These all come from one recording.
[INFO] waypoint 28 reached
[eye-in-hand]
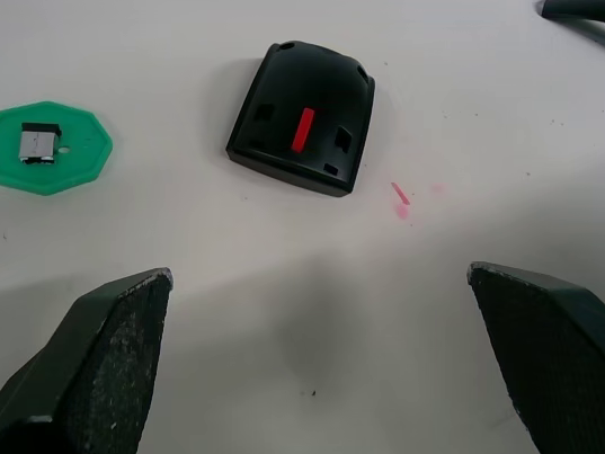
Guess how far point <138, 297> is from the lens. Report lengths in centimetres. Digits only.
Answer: 7.9
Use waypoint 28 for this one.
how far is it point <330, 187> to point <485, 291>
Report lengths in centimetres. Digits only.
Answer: 10.2
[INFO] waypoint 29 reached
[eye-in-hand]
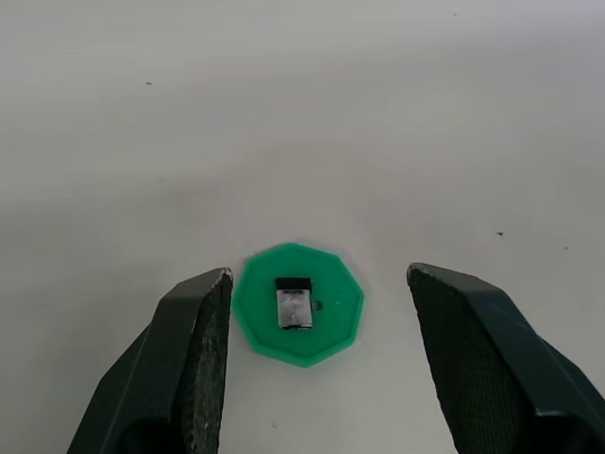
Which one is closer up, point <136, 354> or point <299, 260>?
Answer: point <136, 354>
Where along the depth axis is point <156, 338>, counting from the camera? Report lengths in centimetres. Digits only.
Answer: 6.5
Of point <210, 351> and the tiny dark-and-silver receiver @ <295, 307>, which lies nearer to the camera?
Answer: point <210, 351>
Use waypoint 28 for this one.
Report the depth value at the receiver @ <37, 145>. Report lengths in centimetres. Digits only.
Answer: 16.6
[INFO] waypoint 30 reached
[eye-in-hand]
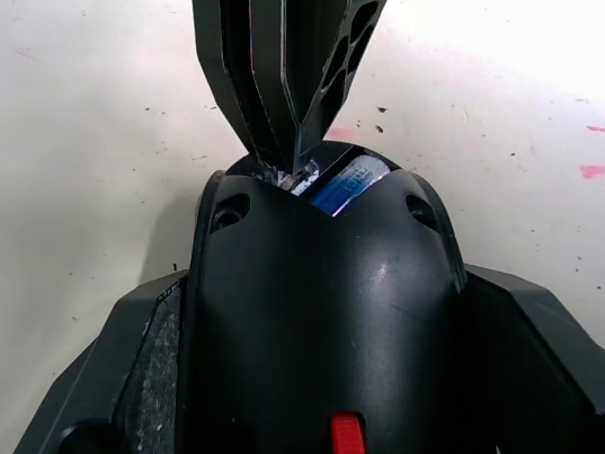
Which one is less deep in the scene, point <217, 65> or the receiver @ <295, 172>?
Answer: point <217, 65>
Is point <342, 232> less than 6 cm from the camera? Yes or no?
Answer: No
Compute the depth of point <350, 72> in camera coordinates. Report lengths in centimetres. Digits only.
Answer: 9.3
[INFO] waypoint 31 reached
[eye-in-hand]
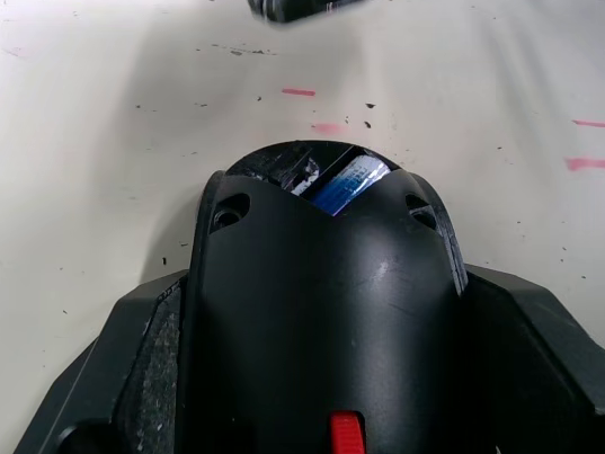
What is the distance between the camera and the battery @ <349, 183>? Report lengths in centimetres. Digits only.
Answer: 10.2
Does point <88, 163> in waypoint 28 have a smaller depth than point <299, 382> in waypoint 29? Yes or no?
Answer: No
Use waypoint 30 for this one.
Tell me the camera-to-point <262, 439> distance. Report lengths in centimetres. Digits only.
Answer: 6.8
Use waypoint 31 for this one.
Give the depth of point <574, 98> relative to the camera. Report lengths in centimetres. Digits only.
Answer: 17.1
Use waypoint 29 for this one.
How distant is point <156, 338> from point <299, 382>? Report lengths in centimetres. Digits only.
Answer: 9.2
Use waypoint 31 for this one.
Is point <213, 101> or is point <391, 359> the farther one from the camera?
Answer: point <213, 101>
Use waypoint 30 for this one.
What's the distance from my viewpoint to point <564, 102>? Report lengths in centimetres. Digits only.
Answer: 17.1
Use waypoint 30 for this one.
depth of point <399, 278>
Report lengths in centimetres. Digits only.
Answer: 8.5
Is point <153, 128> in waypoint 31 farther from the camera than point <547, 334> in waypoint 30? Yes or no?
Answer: Yes
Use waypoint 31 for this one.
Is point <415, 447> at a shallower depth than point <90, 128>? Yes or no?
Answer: Yes
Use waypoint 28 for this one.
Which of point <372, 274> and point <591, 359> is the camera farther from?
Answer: point <372, 274>
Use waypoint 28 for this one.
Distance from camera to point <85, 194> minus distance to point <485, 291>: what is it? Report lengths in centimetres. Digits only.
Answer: 7.2
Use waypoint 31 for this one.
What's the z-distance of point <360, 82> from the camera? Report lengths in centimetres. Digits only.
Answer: 16.9
